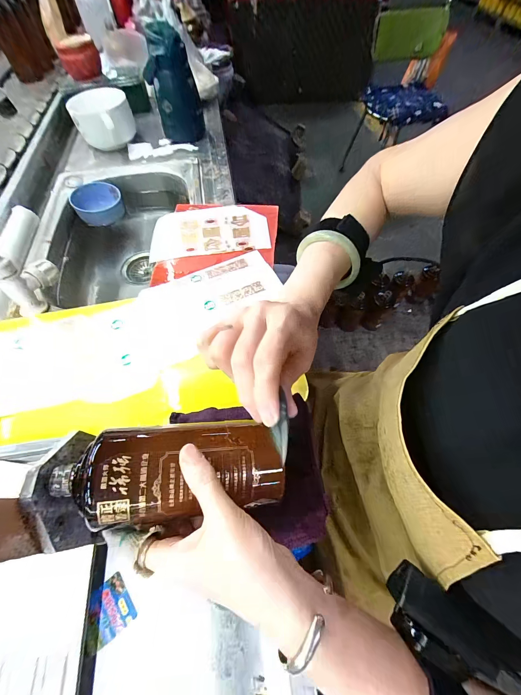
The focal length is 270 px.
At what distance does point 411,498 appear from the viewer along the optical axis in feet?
0.651

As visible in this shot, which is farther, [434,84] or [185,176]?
[434,84]

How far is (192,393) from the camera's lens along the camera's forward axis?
365mm

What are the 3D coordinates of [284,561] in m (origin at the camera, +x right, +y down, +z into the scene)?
(0.017, 0.154, 0.195)

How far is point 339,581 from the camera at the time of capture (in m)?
0.360

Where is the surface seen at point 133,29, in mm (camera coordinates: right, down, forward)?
(-440, -1101, 941)

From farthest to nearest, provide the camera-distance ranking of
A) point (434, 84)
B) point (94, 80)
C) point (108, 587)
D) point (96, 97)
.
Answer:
1. point (434, 84)
2. point (94, 80)
3. point (96, 97)
4. point (108, 587)

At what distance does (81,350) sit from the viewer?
1.370ft

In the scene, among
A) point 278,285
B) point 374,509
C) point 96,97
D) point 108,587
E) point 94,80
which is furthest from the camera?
point 94,80

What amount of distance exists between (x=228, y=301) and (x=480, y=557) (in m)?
0.392

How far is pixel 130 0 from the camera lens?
1.046 m

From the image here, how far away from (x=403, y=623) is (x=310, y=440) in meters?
0.242

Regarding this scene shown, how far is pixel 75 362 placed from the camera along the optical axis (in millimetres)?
410

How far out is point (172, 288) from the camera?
46.8 centimetres

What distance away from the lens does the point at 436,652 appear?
19.1 centimetres

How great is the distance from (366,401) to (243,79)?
2632mm

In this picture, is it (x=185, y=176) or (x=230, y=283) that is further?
(x=185, y=176)

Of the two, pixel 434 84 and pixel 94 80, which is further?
pixel 434 84

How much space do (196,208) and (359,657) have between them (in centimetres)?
66.8

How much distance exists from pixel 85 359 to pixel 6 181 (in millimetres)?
544

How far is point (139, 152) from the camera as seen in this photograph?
0.726 meters

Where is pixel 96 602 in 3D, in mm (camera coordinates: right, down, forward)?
(-167, 260, 277)

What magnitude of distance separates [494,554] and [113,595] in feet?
1.104
